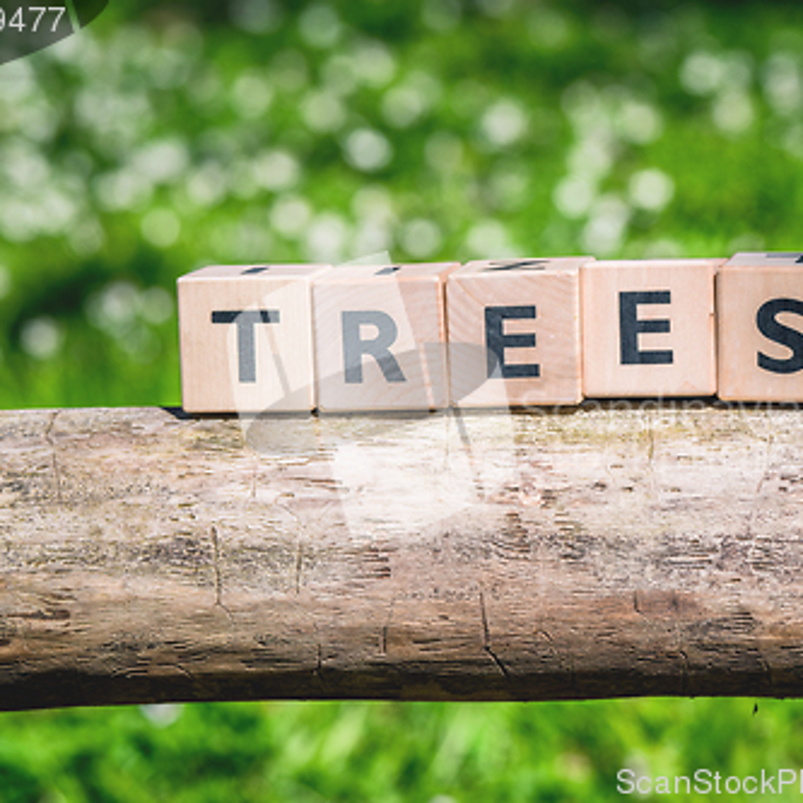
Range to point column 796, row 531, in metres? Its depth is about 0.311 metres.
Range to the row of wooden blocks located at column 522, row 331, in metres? Its depth is about 0.337 metres.
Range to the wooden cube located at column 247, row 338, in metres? Its depth is about 0.341 metres.
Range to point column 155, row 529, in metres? Its depth is about 0.320 metres.
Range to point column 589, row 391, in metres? Its depth is about 0.339 metres.
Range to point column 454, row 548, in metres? Its depth is about 0.316 metres.
